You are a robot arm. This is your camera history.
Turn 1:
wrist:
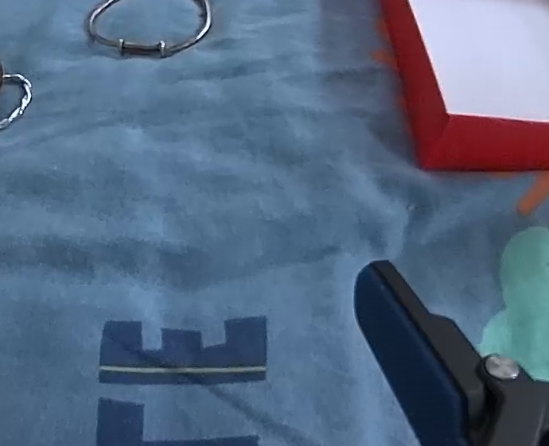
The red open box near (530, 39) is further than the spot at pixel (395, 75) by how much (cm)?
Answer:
3.7 centimetres.
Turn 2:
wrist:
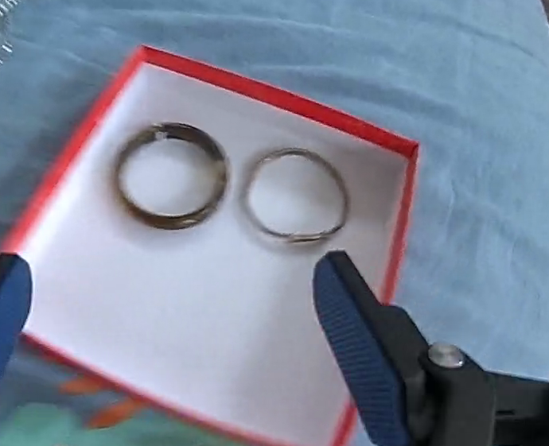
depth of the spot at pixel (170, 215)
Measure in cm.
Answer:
30.3 centimetres.
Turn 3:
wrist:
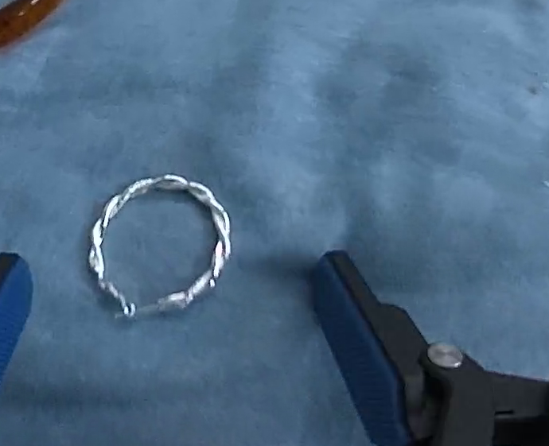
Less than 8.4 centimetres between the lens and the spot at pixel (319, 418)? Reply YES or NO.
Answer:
NO.
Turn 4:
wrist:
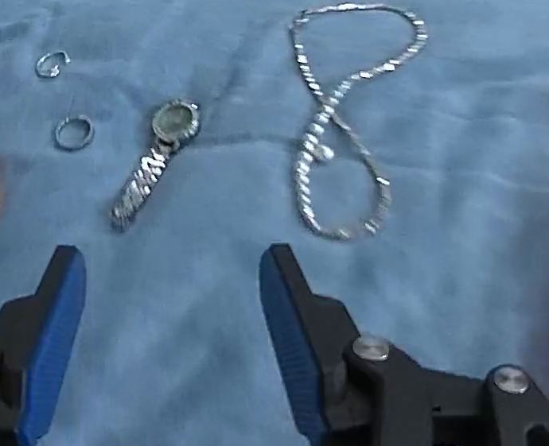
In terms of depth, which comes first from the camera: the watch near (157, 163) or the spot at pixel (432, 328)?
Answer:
The spot at pixel (432, 328).
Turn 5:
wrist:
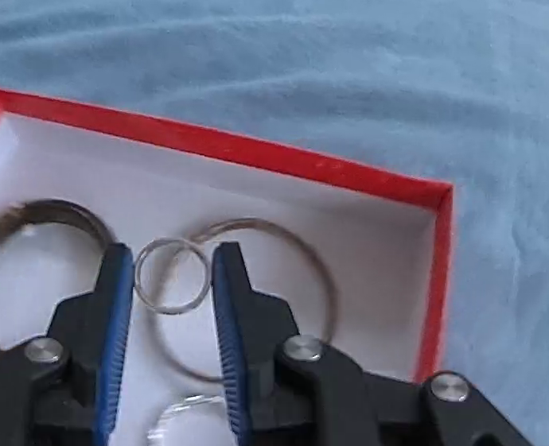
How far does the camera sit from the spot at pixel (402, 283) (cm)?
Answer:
18.8 centimetres.
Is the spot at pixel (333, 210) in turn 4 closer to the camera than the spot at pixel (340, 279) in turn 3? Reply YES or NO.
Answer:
NO.
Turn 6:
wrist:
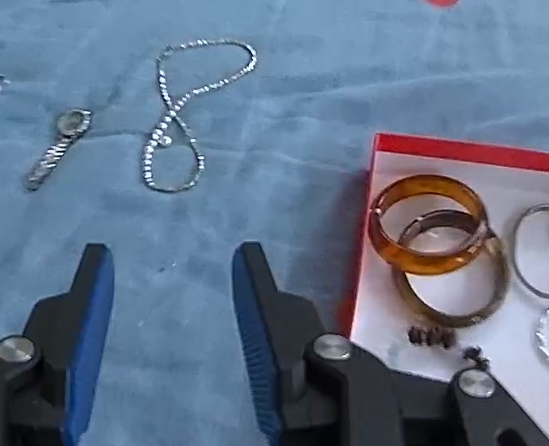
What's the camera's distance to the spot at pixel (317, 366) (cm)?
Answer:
8.3 centimetres.
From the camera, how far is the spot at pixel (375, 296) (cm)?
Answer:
27.6 centimetres.
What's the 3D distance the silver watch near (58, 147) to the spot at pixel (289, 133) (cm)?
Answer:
16.4 centimetres.
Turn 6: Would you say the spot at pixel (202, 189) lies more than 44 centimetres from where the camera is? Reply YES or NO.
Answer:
NO.
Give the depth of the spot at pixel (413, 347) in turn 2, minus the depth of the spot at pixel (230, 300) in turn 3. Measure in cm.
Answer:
-3.5 centimetres.
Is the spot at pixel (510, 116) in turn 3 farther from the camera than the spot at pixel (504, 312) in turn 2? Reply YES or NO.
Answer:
NO.
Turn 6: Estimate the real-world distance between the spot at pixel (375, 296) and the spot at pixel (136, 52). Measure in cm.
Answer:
26.3 centimetres.
